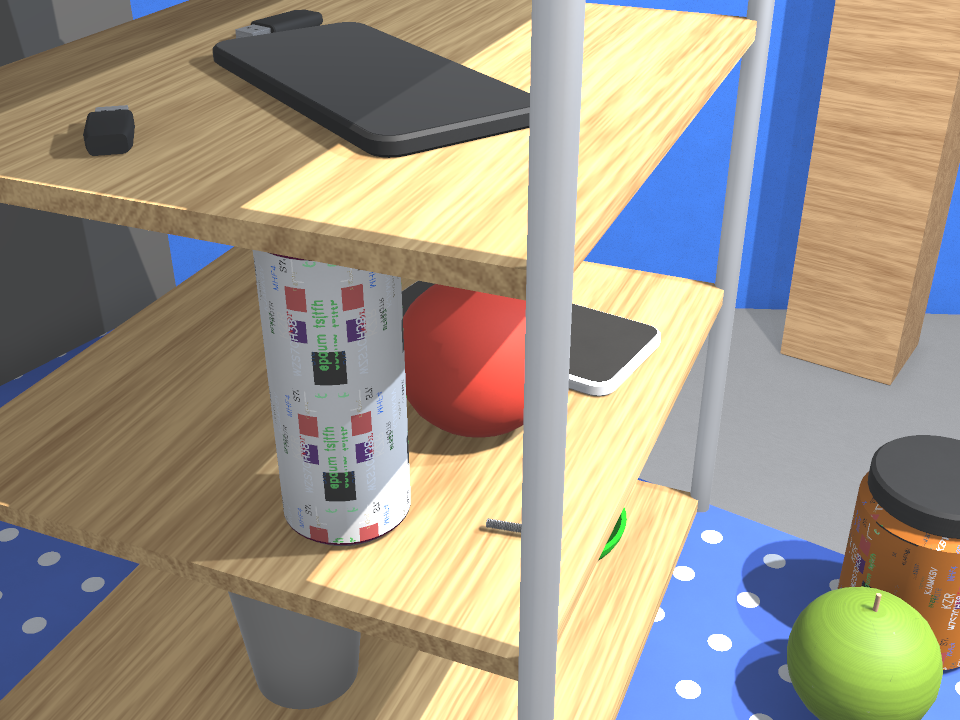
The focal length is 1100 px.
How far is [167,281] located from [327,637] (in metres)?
0.521

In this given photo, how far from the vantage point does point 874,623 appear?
0.538m

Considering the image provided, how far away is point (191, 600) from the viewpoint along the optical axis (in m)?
0.638

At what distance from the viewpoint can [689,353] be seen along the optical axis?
0.576 meters

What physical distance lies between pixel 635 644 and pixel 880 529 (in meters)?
0.145

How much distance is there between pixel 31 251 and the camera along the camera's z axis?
2.786ft

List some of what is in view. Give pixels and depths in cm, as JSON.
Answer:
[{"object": "plug", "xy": [281, 23], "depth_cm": 53.1}, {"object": "can", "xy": [336, 396], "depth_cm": 40.3}]

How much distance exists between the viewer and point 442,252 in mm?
322

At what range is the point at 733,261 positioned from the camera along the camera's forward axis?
629 mm

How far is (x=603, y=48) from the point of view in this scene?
0.516m

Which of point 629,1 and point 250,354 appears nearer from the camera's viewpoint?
point 250,354

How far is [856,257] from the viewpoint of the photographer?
2.484 metres

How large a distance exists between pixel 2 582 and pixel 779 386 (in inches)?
84.73

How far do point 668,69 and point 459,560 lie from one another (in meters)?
0.233

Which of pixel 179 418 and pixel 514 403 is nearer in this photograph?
pixel 514 403

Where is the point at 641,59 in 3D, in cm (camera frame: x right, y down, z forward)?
(7.3, -13.7, 50.0)

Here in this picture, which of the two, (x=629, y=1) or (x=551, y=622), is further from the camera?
(x=629, y=1)

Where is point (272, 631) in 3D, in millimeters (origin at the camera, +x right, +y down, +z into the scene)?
(-101, 132, 532)
